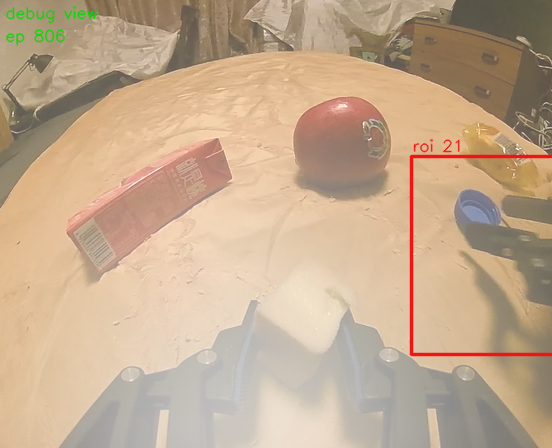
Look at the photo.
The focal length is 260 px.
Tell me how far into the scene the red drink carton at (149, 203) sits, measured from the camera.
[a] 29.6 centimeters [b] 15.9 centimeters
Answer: [b]
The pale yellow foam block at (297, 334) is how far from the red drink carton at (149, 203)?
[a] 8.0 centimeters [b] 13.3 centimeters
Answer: [b]
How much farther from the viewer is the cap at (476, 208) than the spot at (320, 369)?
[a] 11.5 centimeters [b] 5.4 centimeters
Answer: [b]
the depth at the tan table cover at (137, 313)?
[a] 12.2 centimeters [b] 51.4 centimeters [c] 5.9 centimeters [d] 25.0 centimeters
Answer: [a]
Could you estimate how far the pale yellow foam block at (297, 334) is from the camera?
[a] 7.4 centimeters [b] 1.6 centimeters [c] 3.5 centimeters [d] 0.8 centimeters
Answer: [a]
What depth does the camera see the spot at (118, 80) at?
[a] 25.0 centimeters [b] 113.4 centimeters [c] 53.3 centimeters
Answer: [b]
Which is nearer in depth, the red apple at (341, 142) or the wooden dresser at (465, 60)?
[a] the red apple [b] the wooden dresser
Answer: [a]
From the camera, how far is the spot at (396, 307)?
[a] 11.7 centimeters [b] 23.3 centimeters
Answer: [a]
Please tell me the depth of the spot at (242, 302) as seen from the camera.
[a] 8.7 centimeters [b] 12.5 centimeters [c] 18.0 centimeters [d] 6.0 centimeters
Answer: [b]
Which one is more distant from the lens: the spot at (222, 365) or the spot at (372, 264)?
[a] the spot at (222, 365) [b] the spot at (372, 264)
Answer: [b]
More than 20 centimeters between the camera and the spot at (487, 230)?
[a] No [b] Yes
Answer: [a]
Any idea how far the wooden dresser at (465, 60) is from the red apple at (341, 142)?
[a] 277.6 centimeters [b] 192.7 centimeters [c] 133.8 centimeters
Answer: [c]
